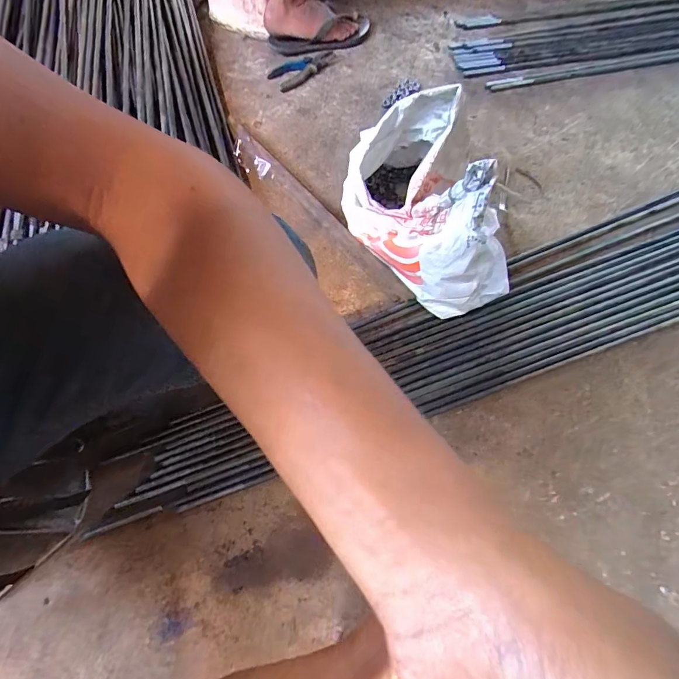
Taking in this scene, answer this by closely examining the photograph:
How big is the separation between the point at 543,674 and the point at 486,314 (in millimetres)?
650

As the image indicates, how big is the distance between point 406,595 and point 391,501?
2.7 cm

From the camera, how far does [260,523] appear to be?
0.570 m

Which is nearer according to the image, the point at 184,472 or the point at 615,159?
the point at 184,472

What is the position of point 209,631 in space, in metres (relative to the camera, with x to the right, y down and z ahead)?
(-0.174, 0.391, 0.516)

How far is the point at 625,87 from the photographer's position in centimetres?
90.8

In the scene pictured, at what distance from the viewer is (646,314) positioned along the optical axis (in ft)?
2.263

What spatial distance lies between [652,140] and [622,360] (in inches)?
21.54

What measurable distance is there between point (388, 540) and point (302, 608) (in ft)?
1.682

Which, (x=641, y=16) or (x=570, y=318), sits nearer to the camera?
(x=570, y=318)

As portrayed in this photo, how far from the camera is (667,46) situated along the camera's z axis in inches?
37.38

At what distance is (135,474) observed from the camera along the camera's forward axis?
58.7 centimetres

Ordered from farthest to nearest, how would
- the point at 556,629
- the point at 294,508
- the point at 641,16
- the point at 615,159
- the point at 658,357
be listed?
1. the point at 641,16
2. the point at 615,159
3. the point at 658,357
4. the point at 294,508
5. the point at 556,629

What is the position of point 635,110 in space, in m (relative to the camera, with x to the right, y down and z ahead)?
(0.673, -0.521, 0.874)

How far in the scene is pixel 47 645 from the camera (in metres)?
0.507

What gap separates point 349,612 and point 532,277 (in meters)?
0.627

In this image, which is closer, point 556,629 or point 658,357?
point 556,629

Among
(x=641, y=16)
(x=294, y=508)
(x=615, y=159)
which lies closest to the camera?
(x=294, y=508)

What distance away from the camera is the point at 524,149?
84.0 centimetres

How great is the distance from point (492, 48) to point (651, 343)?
783 millimetres

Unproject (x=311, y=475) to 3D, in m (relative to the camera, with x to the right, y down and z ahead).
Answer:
(-0.010, 0.049, 0.138)

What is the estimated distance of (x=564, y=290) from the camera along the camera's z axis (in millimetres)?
708

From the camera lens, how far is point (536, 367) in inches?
25.68
